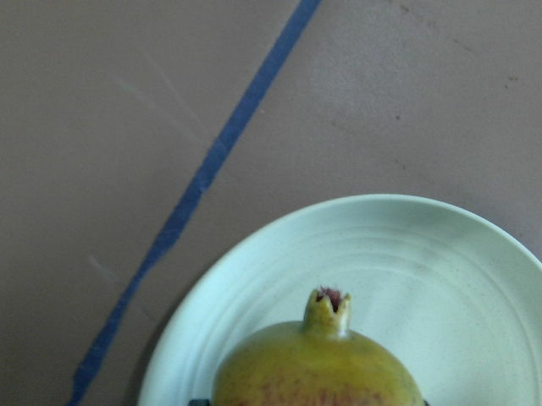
Question: Tell me how far into the scene pixel (x=1, y=348) sits, measured from the camera. I need it in cm.
Answer: 19.7 cm, roughly.

Question: How far off is pixel (x=456, y=223) from whoever took this picture? I need it in cm.
Answer: I'd estimate 20.4 cm.

Question: What distance is pixel (x=57, y=309) from the camera at? I need it in cm.
Answer: Around 20.1 cm.

Question: Tell me the distance from the camera to pixel (x=37, y=284). I need it in cm.
Answer: Depth: 20.0 cm.

